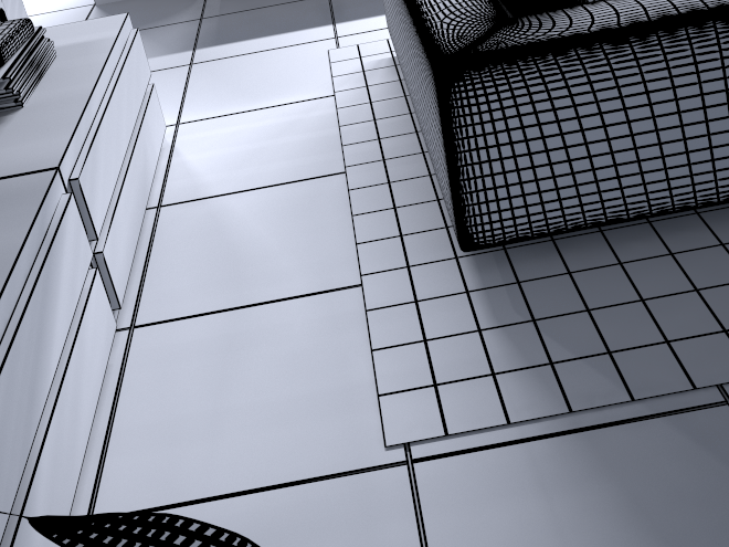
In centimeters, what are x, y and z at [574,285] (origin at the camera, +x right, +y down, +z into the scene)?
(47, 3, 222)

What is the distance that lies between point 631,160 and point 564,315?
1.26 feet

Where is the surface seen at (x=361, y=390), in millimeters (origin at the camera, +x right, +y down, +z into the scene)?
(-6, 237, 2050)

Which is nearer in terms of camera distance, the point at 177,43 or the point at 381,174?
the point at 381,174

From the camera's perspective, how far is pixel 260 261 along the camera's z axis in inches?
99.9

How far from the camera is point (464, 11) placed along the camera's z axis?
225 cm

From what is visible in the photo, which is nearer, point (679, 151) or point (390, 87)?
point (679, 151)

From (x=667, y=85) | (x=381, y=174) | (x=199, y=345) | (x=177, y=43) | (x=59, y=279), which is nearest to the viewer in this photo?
(x=59, y=279)

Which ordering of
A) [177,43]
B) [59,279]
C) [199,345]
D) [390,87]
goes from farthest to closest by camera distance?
[177,43] > [390,87] > [199,345] > [59,279]

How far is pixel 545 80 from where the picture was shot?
2.06 meters

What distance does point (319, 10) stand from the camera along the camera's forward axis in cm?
422

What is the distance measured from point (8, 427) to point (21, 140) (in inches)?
36.1

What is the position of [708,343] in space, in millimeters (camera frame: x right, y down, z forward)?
(690, 137, 1988)

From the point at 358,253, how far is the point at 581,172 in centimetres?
61

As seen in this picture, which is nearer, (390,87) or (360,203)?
(360,203)

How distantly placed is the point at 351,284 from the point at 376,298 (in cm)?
10

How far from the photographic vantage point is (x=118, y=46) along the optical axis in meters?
2.87

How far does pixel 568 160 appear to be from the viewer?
7.12 feet

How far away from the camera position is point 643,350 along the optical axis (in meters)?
2.00

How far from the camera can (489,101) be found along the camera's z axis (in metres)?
2.07

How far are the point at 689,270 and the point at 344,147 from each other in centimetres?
120

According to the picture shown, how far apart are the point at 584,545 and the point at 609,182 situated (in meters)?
0.88

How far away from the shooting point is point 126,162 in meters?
2.69
